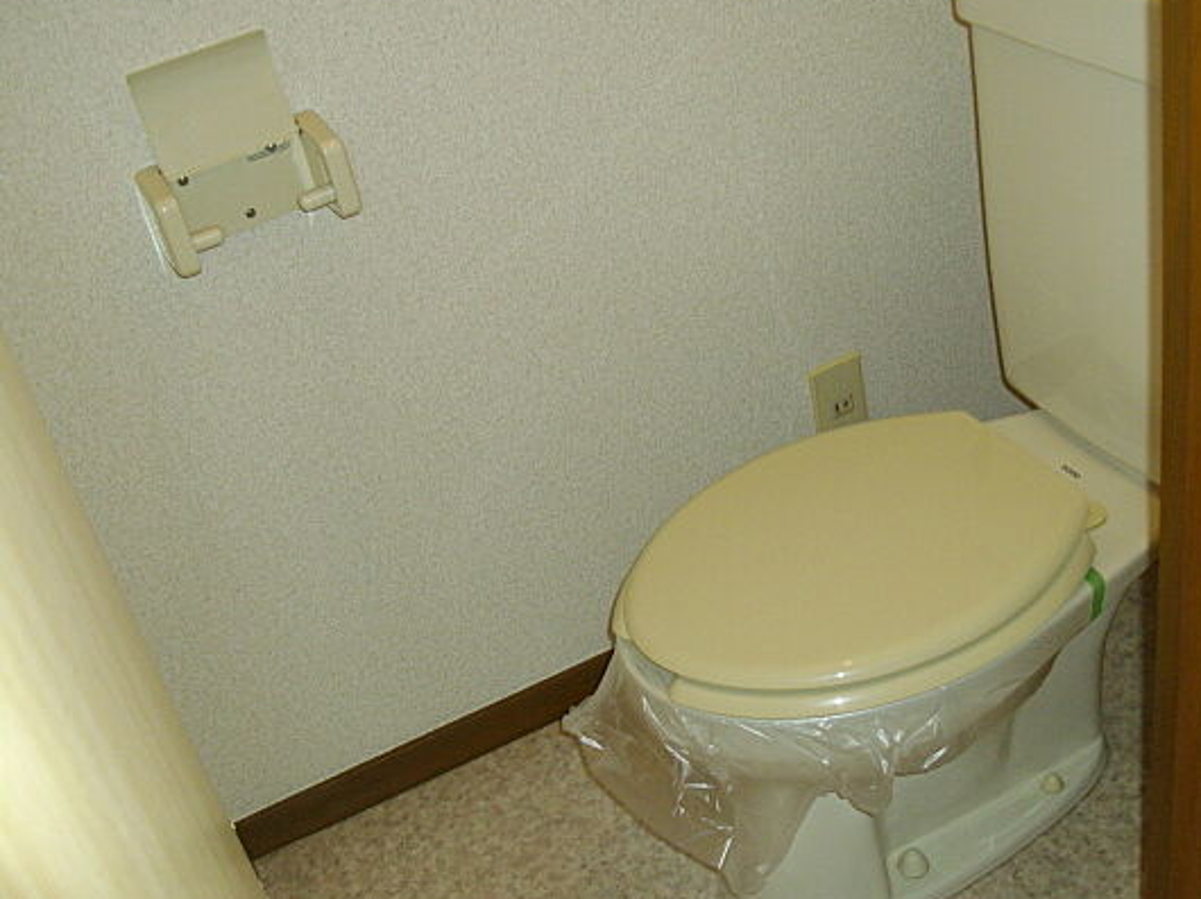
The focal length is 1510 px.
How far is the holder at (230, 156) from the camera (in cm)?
130.8
